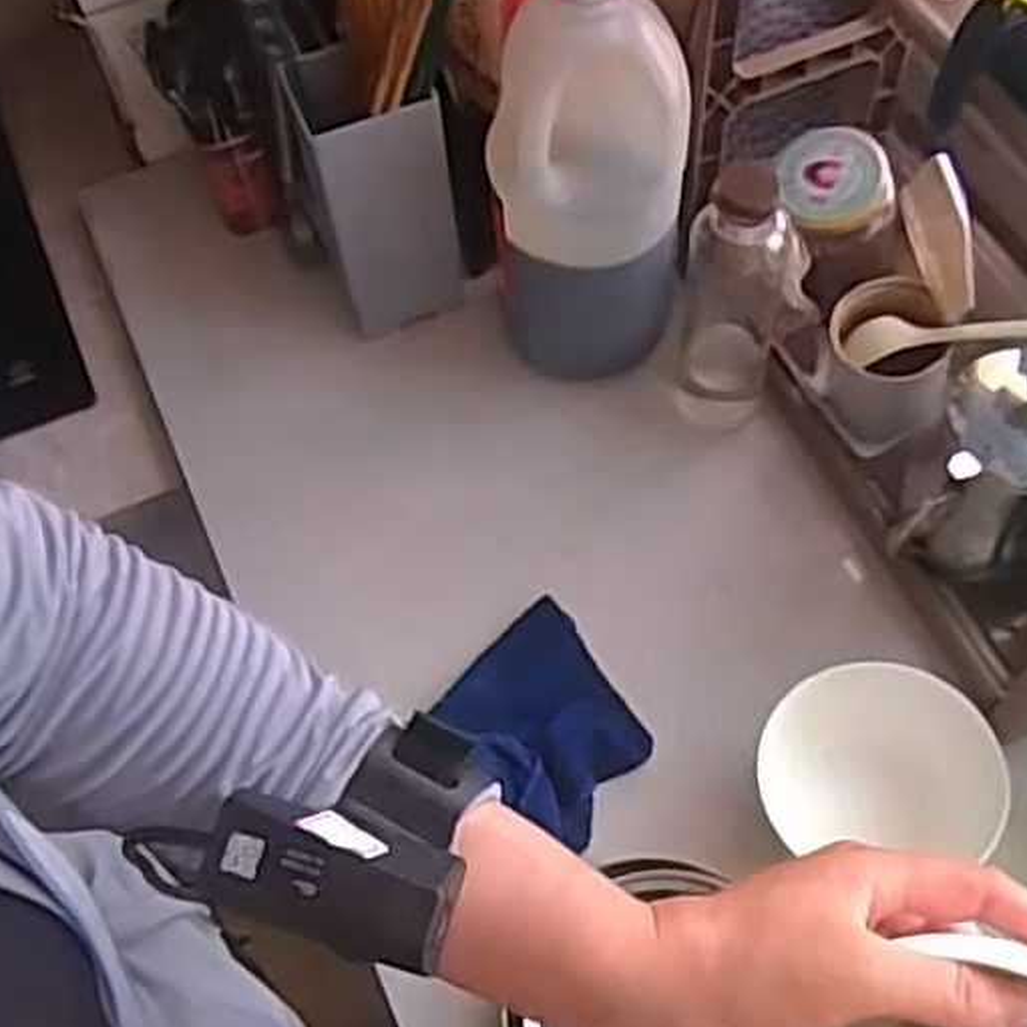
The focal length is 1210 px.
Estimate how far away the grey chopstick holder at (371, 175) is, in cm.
81.4
